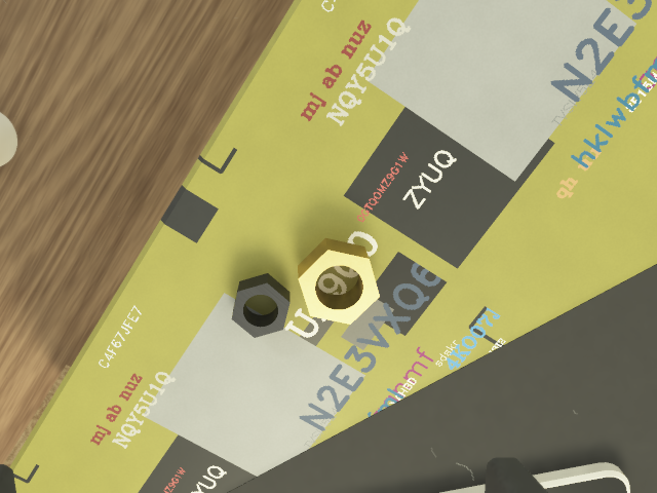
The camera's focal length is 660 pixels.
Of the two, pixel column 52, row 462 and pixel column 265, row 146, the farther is pixel column 52, row 462.
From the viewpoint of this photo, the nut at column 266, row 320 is 24.4 centimeters away.
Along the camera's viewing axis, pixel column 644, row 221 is 24.7 centimeters out.
